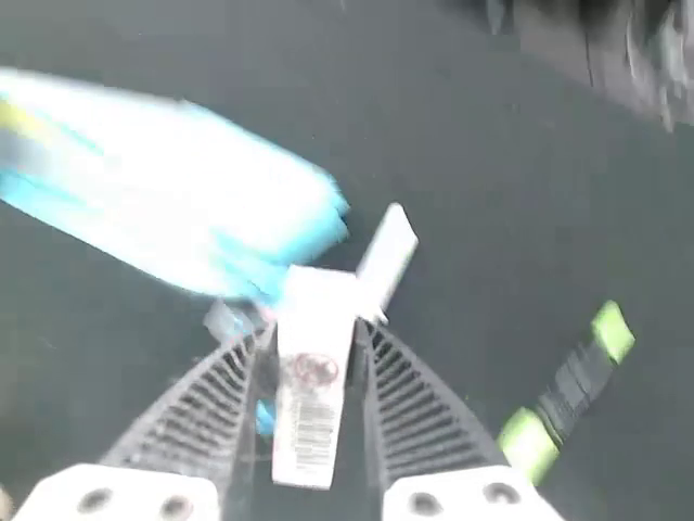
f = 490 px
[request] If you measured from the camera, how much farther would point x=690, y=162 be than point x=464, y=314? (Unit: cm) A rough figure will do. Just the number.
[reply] 5
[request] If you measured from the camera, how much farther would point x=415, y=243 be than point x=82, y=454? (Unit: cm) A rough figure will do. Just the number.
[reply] 7
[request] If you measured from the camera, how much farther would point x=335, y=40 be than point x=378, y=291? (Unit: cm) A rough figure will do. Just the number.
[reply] 8
